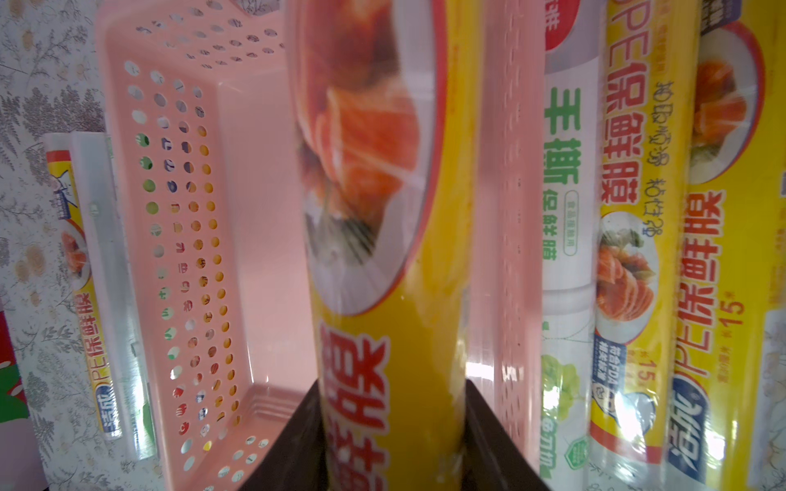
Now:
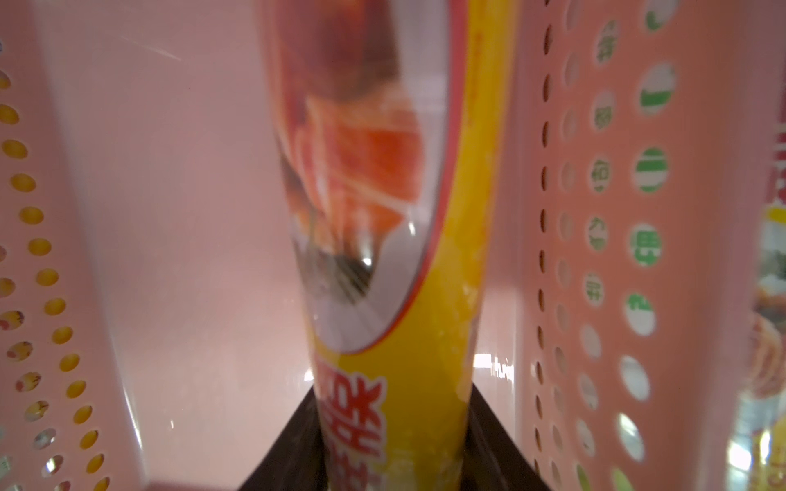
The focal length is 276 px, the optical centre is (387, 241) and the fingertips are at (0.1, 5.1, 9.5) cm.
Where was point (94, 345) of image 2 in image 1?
[230, 269]
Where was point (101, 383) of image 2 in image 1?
[232, 293]
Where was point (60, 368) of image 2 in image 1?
[215, 280]
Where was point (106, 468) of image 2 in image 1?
[233, 362]
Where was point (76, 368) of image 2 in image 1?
[221, 281]
